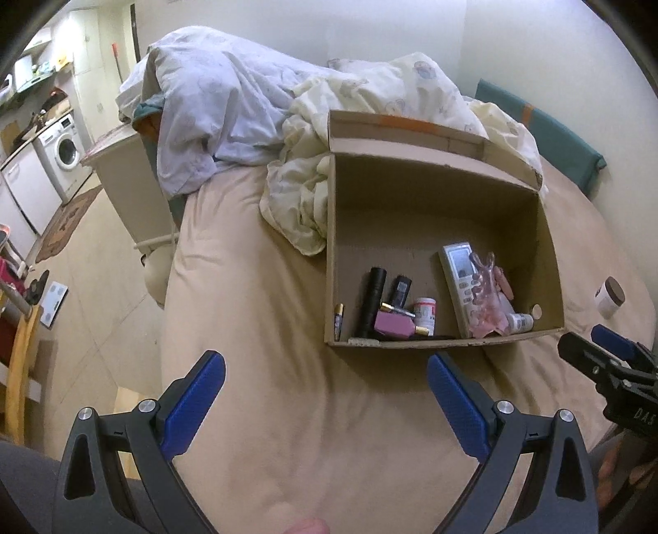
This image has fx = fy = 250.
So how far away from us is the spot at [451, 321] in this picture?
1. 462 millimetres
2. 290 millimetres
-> 2.
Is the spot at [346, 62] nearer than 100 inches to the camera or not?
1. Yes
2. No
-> 1.
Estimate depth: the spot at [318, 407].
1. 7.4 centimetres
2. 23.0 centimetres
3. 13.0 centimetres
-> 2.
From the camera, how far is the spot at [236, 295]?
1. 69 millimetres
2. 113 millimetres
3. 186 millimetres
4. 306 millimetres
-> 4.
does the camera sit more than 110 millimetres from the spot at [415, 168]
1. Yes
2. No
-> 1.
